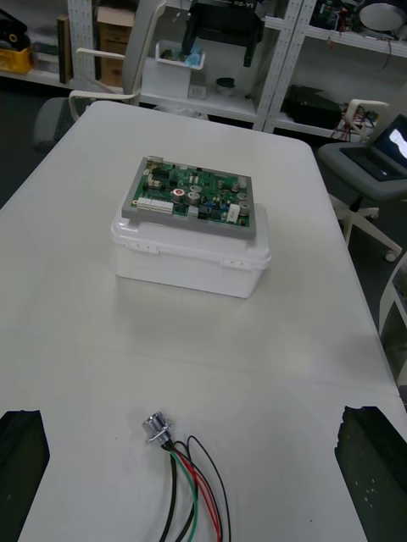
1. Report the point-to-point distance between the point at (258, 400) and the point at (161, 514). (in m) Answer in JSON.
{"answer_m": 0.18}
2. Straight-line distance, the point at (344, 212) to the point at (197, 58)? (in m) Answer in JSON.
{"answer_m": 1.61}
3. Work out which of the point at (293, 382) and the point at (161, 514) is closer to the camera. Answer in JSON.
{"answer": "point at (161, 514)"}
4. How far away does the point at (197, 58) sit from the point where this was shot? (in m) Answer in JSON.
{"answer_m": 2.44}
